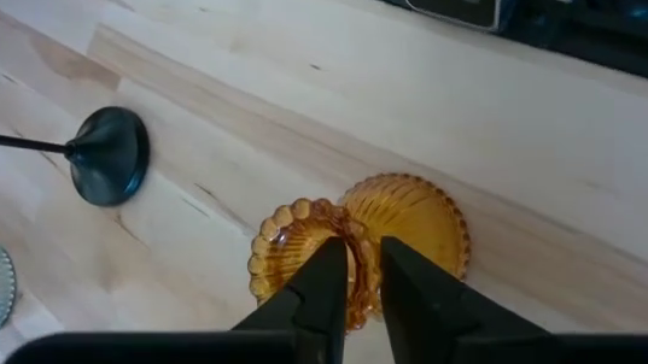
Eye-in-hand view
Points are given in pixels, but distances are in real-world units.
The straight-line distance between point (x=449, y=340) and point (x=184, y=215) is 208 millimetres.
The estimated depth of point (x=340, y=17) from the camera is 204 millimetres.
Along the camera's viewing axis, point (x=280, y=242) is 112 millimetres out.
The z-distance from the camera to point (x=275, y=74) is 219 millimetres.
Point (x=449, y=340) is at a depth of 59 millimetres.
